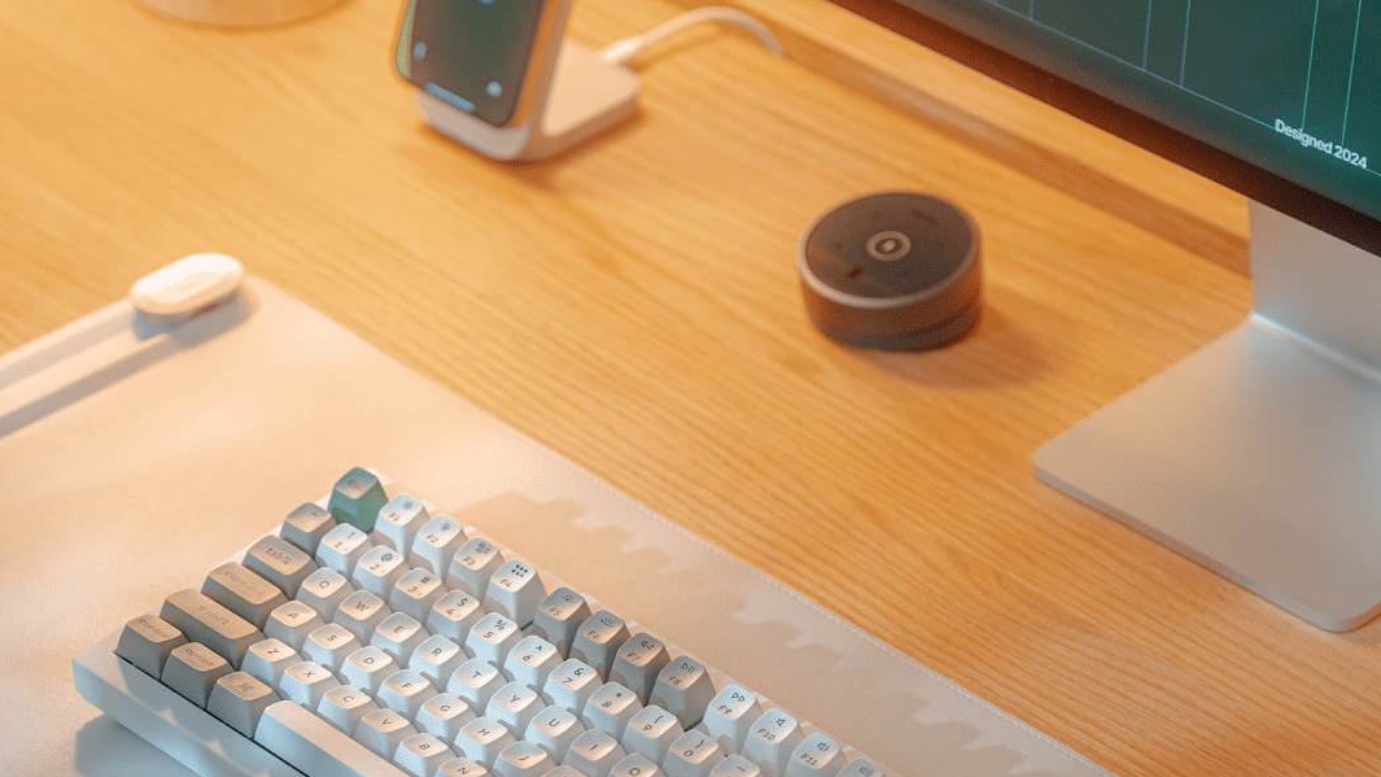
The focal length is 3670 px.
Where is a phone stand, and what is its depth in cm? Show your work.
Pixel: (556, 118)
Endpoints: (442, 134), (639, 84)
Size in pixels = √((639 - 442)² + (134 - 84)²) = 203 px
True size ≈ 8.8 cm
Depth = focal length × true size / size in pixels = 3670 × 8.8 / 203 = 159.1 cm
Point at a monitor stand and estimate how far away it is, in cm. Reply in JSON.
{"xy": [1309, 427], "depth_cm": 138.7}
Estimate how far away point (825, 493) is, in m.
1.379
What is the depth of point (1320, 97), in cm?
128.5
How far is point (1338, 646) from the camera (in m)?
1.307
